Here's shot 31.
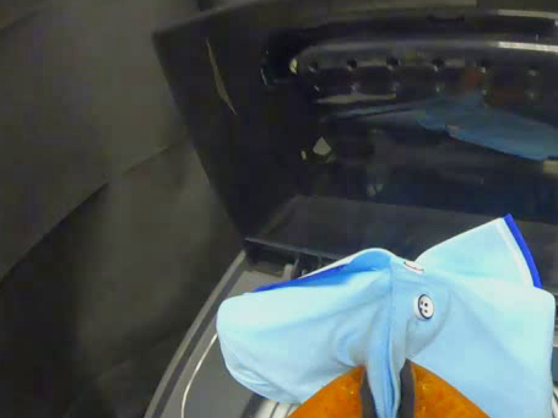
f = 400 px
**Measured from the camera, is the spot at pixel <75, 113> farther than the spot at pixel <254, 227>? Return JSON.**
{"value": true}

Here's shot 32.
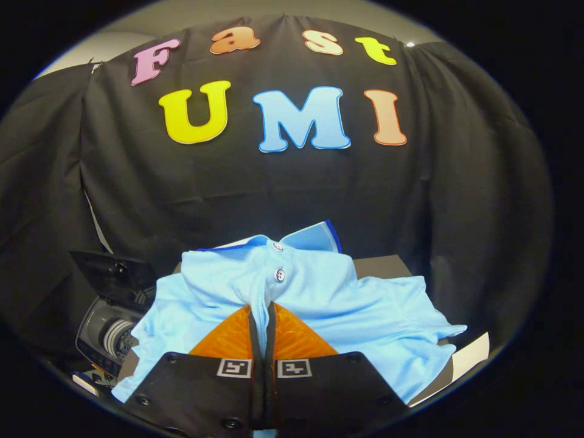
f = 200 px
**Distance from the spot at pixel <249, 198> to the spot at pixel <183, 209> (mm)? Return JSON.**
{"value_mm": 315}

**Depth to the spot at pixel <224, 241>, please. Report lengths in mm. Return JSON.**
{"value_mm": 909}

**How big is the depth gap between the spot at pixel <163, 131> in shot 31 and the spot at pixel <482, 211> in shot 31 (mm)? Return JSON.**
{"value_mm": 443}

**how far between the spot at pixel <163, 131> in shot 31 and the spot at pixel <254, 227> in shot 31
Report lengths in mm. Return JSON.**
{"value_mm": 401}

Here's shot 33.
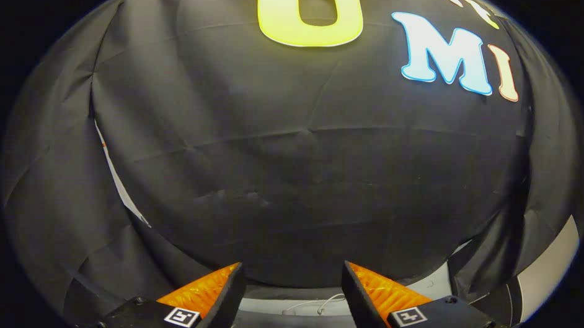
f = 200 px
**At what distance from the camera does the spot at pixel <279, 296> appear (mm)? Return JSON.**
{"value_mm": 841}

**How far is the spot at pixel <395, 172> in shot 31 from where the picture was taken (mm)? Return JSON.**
{"value_mm": 228}

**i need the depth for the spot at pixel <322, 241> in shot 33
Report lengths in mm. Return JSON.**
{"value_mm": 715}

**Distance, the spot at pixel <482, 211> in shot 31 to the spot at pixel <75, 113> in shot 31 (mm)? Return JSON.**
{"value_mm": 583}

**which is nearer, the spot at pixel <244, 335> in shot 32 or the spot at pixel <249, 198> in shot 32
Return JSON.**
{"value": "spot at pixel <244, 335> in shot 32"}

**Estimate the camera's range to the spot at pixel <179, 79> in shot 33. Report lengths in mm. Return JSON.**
{"value_mm": 435}

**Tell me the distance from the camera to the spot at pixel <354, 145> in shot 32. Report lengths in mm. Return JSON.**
{"value_mm": 713}

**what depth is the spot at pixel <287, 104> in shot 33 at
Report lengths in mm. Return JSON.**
{"value_mm": 525}

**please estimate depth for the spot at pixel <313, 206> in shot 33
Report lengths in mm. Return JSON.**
{"value_mm": 648}

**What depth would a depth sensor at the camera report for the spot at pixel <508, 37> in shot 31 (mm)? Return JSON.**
{"value_mm": 127}

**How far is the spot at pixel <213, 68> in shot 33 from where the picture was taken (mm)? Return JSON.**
{"value_mm": 450}

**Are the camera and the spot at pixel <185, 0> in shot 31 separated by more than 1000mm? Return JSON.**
{"value": false}

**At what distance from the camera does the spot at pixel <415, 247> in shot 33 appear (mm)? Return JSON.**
{"value_mm": 758}

